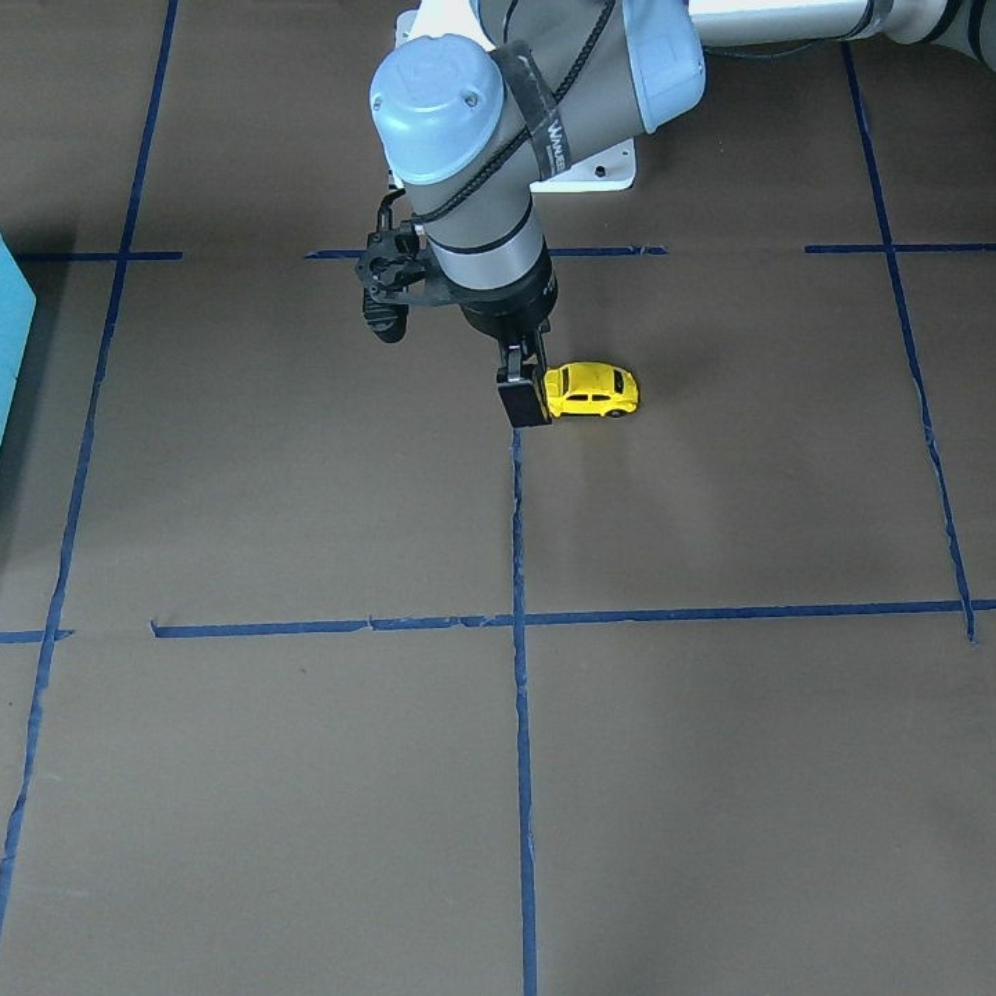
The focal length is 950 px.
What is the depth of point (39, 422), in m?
0.890
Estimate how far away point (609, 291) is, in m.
0.976
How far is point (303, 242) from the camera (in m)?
0.986
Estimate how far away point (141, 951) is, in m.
0.718
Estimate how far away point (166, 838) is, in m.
0.751
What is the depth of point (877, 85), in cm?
111.8
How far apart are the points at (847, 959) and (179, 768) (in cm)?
55.0
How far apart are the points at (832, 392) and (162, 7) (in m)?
0.895
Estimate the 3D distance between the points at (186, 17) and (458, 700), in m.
0.871
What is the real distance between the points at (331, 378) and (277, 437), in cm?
7.9
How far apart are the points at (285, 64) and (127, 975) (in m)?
0.928
